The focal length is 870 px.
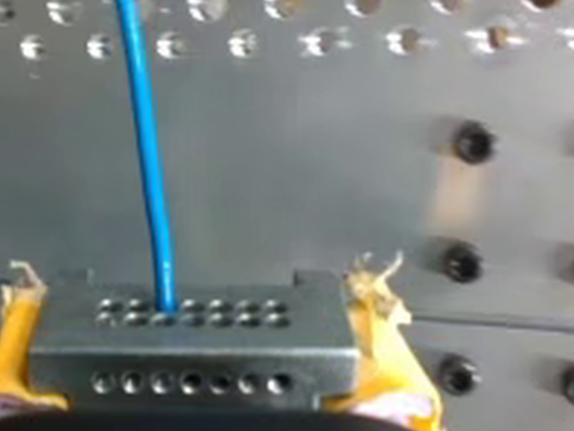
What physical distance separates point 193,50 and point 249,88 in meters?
0.02

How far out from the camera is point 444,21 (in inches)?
8.62

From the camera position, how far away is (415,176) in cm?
22.7

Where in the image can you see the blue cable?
(144, 97)

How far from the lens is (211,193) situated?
0.24 metres

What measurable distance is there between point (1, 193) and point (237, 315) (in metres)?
0.16

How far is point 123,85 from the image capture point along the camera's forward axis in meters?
0.24

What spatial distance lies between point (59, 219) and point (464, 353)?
0.390 feet

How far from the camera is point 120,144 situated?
0.24 m

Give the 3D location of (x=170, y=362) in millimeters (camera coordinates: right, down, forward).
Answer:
(-15, 18, 108)

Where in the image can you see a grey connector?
[187, 353]

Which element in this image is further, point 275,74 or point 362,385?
point 275,74

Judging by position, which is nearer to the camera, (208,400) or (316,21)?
(208,400)

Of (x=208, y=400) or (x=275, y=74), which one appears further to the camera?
(x=275, y=74)

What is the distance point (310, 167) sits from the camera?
0.23 meters

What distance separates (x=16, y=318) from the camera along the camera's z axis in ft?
0.39

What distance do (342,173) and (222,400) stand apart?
0.417 ft

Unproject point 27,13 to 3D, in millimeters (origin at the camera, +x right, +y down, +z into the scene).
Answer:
(-72, -56, 241)

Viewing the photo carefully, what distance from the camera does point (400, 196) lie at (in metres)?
0.23
